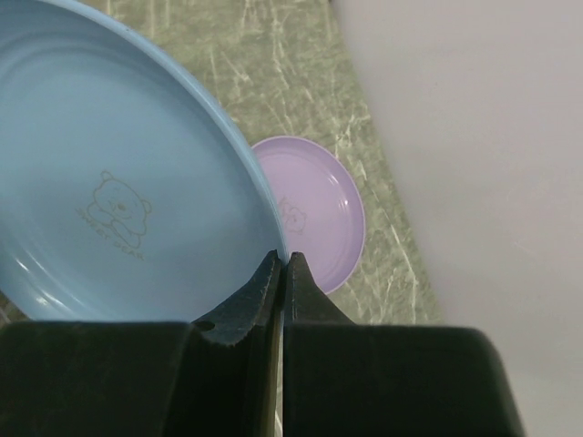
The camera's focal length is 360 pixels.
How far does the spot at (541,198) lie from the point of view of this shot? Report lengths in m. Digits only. 0.443
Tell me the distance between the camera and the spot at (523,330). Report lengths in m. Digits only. 0.509
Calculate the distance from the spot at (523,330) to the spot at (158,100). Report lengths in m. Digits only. 0.565
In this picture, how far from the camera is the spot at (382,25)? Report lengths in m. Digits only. 0.551
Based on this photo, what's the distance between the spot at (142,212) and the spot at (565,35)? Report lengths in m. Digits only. 0.461
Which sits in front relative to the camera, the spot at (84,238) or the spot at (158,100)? spot at (158,100)
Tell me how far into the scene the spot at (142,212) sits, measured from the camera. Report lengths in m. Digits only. 0.177
